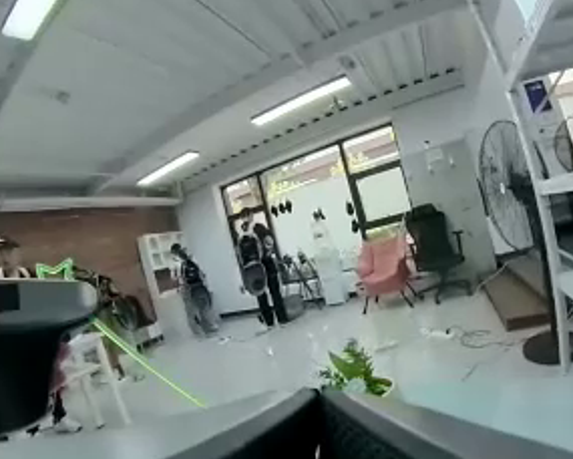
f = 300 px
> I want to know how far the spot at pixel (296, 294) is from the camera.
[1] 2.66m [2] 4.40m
2
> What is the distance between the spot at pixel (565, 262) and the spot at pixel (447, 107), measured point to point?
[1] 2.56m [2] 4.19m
1
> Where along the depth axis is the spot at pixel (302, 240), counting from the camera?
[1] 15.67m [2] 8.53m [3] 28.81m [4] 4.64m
4
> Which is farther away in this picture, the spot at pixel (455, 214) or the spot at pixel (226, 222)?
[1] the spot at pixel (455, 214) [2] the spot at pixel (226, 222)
2
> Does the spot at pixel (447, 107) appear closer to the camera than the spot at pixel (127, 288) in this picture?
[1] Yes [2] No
1
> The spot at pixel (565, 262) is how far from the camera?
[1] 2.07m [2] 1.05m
1
